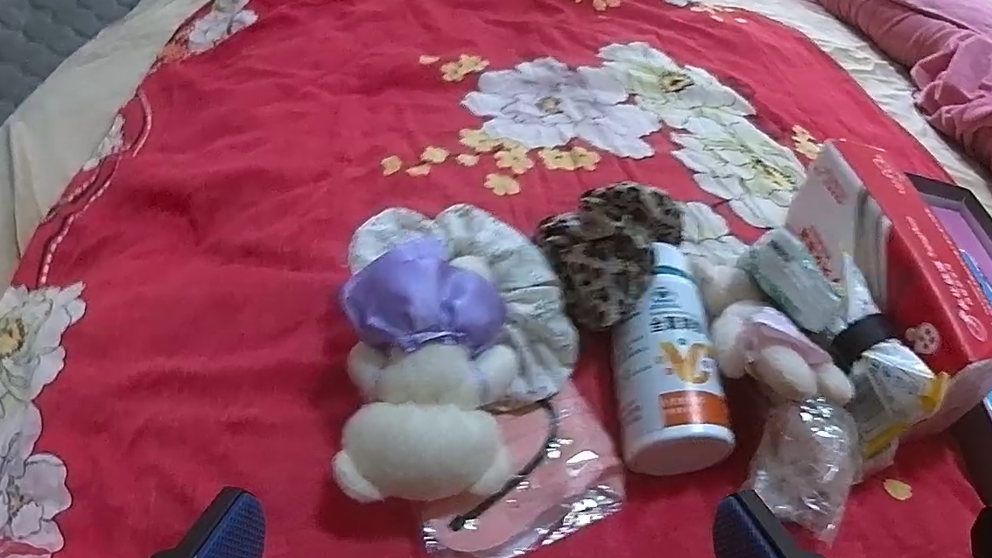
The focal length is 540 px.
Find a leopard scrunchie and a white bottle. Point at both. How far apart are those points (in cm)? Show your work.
Leopard scrunchie: at (604, 255), depth ~ 24.6 cm
White bottle: at (670, 369), depth ~ 22.2 cm
Gap in the image plane ~ 5.7 cm
Depth gap = 24.6 - 22.2 = 2.4 cm
Total distance = sqrt(gap in the image plane**2 + depth gap**2) = sqrt(5.7**2 + 2.4**2) = 6.2 cm
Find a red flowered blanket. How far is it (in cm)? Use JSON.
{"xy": [293, 158], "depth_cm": 33.9}
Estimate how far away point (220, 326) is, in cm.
25.2
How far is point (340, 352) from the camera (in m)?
0.248
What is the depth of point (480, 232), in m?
0.245
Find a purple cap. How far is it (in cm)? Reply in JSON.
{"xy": [424, 298], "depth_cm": 19.4}
